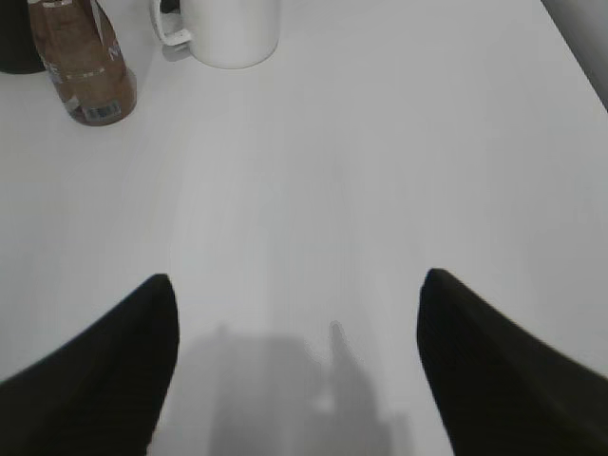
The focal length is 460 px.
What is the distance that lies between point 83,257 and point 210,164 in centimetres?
10.7

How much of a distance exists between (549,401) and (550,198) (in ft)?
1.005

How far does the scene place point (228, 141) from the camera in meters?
0.361

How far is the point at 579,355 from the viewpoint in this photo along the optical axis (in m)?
0.270

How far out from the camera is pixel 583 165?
357 mm

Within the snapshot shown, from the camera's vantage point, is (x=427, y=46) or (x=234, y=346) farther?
(x=427, y=46)

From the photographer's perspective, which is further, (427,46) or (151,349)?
(427,46)

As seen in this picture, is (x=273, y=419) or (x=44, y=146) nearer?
(x=273, y=419)

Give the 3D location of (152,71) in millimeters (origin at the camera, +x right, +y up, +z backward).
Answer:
(-133, 121, -407)

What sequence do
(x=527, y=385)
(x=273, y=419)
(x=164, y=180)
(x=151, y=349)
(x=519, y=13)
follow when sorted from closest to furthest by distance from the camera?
(x=527, y=385)
(x=151, y=349)
(x=273, y=419)
(x=164, y=180)
(x=519, y=13)

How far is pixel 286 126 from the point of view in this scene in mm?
371

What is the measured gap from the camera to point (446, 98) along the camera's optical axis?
39.7 cm

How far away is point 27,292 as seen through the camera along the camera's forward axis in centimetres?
28.2

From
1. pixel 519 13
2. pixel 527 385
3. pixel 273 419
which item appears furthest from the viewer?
pixel 519 13

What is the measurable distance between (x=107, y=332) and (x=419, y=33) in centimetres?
43.6

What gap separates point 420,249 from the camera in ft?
1.009

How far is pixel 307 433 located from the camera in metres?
0.241

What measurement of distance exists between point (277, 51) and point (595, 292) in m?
0.316

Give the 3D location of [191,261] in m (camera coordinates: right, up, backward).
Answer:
(-0.073, -0.032, -0.297)

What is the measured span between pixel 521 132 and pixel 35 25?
0.360 m

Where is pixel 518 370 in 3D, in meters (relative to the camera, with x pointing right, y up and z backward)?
(0.034, -0.025, -0.075)

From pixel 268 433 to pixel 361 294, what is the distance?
0.311 ft

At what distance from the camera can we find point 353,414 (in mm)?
247
